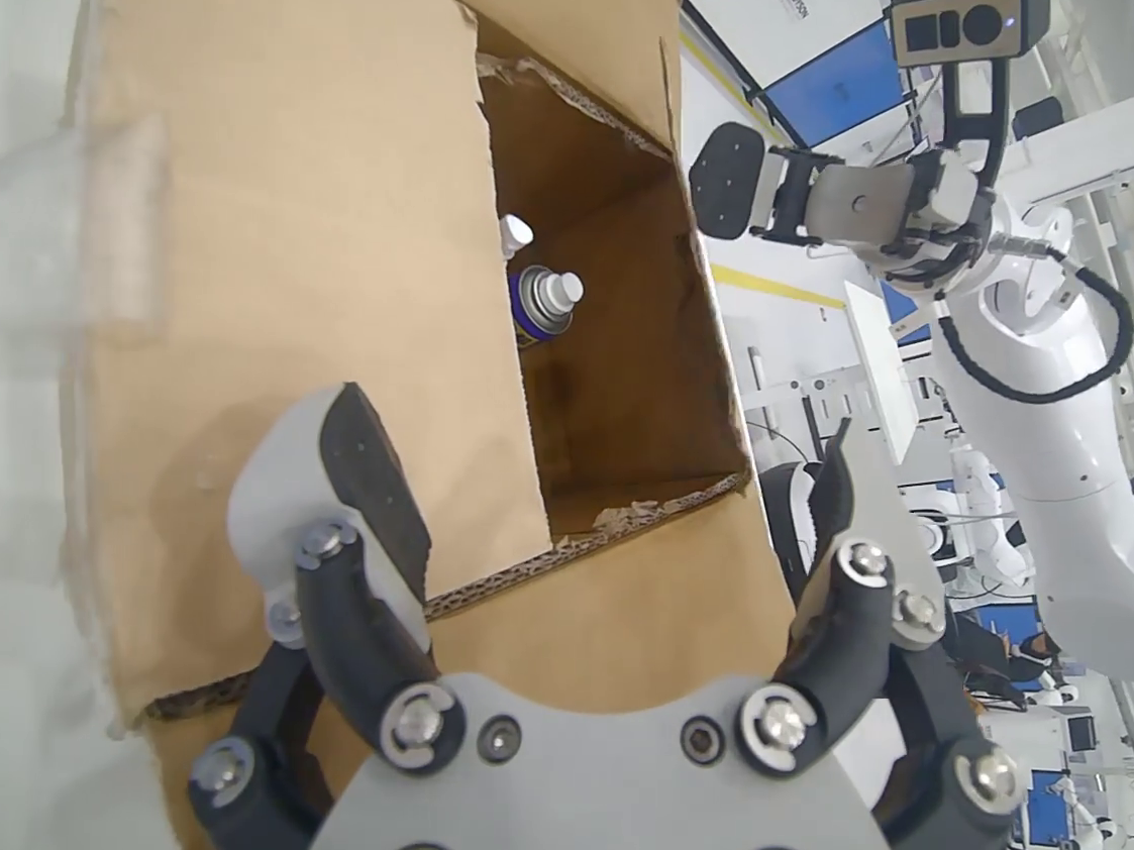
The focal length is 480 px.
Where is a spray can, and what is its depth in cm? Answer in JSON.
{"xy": [543, 298], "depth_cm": 27.9}
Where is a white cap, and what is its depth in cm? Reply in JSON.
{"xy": [516, 234], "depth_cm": 20.3}
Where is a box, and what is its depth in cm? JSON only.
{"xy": [373, 65], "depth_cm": 15.7}
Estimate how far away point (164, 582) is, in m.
0.093
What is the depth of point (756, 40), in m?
2.971
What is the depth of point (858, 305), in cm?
158.1
